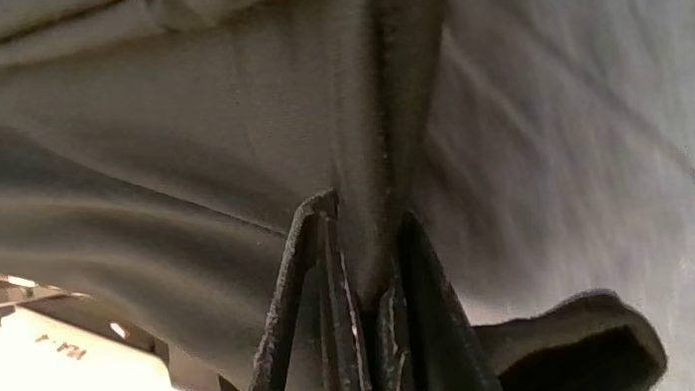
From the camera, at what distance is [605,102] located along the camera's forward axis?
0.140m

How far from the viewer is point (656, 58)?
0.417 ft

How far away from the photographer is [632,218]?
147 millimetres

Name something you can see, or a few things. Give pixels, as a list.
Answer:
- garment [138, 123]

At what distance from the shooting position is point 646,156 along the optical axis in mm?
139

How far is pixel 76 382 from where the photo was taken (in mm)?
453

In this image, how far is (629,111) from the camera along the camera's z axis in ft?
0.448

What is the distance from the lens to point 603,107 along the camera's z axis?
5.53 inches
